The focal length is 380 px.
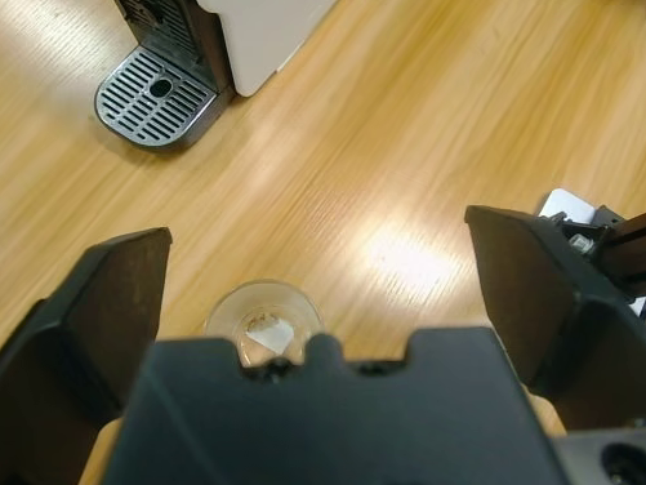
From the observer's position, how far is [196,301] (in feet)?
0.988

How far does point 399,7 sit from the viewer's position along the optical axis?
399 mm

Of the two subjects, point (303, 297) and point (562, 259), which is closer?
point (562, 259)

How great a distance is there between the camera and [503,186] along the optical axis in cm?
35.4

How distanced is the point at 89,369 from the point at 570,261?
103mm

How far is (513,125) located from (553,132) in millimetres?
39

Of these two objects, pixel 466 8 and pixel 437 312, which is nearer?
pixel 437 312

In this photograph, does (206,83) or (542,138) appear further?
(542,138)

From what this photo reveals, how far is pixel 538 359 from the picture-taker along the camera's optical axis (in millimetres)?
84

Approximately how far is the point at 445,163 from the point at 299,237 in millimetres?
151

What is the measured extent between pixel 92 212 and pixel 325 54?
0.839 feet

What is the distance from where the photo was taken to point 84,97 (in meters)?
0.340

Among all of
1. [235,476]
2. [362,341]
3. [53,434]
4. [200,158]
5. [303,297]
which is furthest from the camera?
[200,158]

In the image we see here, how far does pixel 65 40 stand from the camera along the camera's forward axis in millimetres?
354

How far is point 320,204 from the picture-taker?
0.333 m

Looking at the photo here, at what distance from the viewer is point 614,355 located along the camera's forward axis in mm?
71

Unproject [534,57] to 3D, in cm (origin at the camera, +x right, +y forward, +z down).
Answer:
(21.3, 39.7, -18.6)

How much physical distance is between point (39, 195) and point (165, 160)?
0.106 metres

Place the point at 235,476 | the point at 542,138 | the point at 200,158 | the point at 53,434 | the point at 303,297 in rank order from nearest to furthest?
the point at 235,476, the point at 53,434, the point at 303,297, the point at 200,158, the point at 542,138

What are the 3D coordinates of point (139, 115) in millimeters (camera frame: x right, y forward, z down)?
(-149, 312, -103)

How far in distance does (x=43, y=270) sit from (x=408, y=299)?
294 mm

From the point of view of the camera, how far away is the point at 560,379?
83 millimetres

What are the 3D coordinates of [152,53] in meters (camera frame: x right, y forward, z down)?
(-0.146, 0.329, -0.161)
